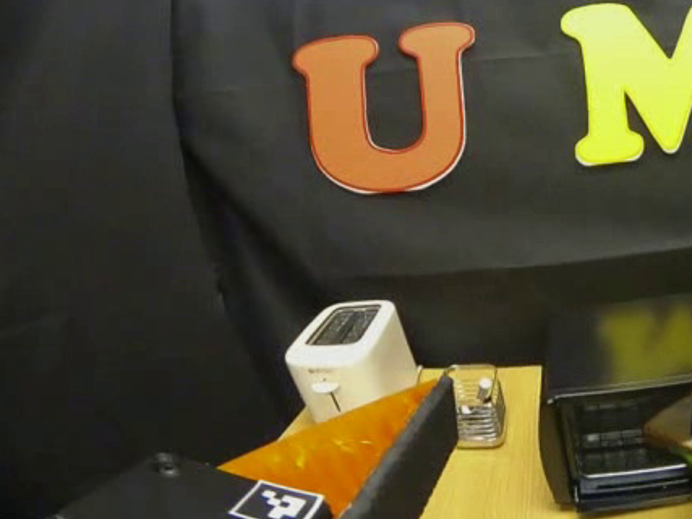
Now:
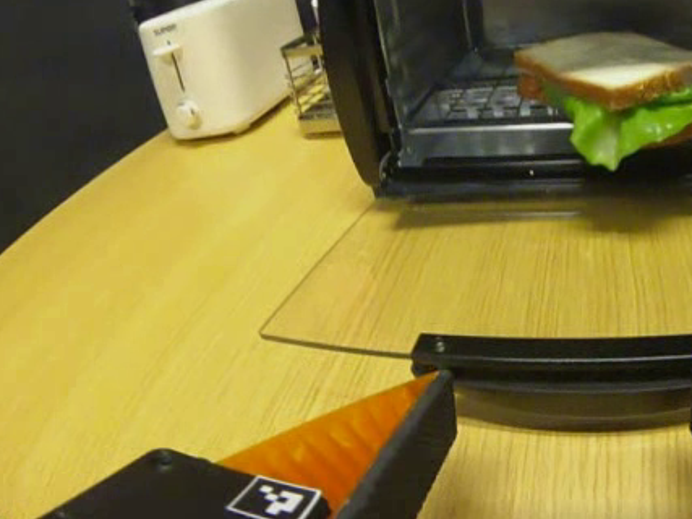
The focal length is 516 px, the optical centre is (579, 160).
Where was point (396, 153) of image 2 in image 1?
[580, 487]
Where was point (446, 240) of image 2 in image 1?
out of view
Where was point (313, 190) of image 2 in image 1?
[502, 505]
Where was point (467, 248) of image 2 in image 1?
out of view
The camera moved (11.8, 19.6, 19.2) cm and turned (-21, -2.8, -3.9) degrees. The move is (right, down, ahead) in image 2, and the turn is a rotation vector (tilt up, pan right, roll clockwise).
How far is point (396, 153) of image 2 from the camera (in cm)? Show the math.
Same point in image 1: (580, 487)
Lens distortion: too large to triangulate
Estimated depth ≈ 31.1 cm
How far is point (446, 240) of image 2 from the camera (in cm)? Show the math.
Same point in image 1: out of view, so can't triangulate
Estimated depth ≈ 28.6 cm
